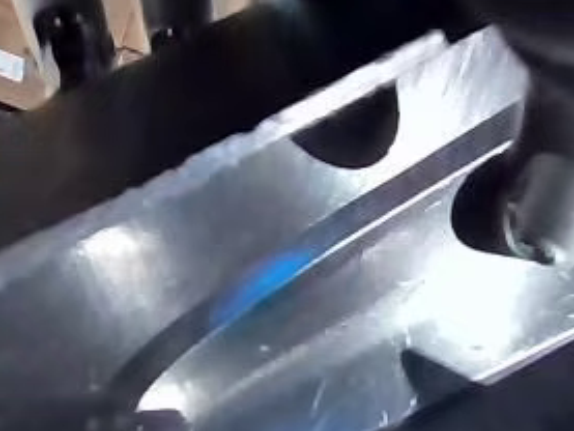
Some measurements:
Comparing how far the point at (262, 208) and the point at (361, 324) are from the camera, the farther is the point at (361, 324).
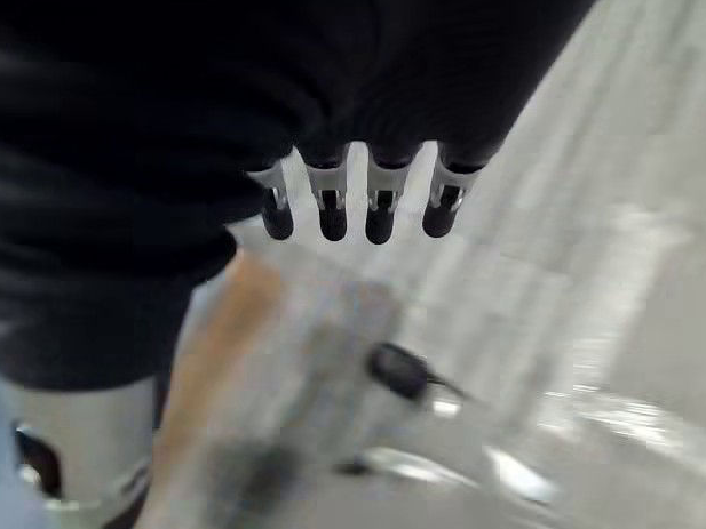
Comparing how far the point at (70, 80) and the point at (147, 423) are from the camera, the farther is the point at (147, 423).
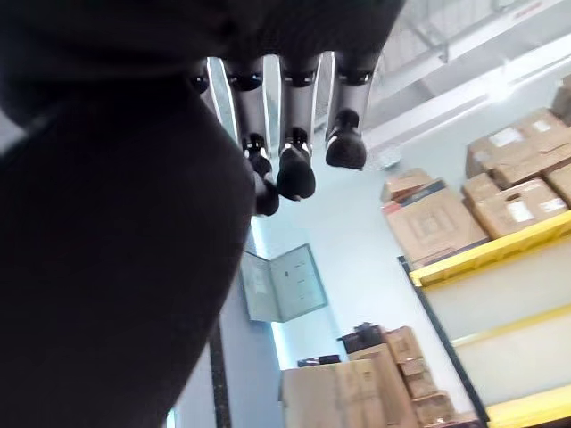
Comparing how far the point at (237, 255) and the point at (556, 178) are from the camera, the farther is the point at (556, 178).
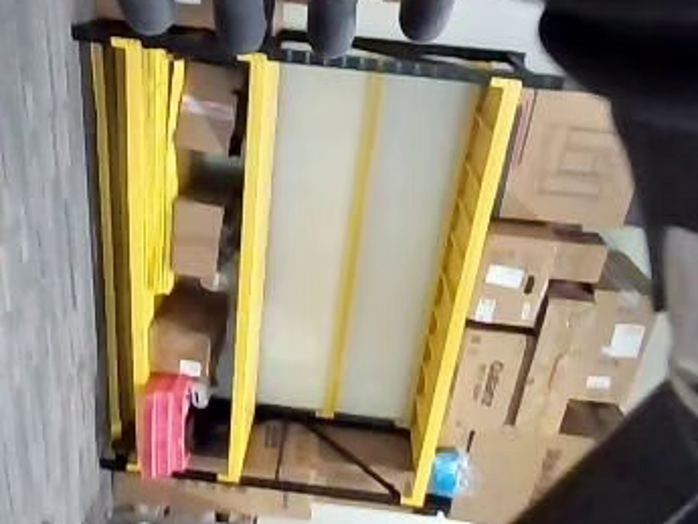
Comparing how far the point at (668, 272) and the point at (255, 5) are from the camera, the farther is the point at (255, 5).
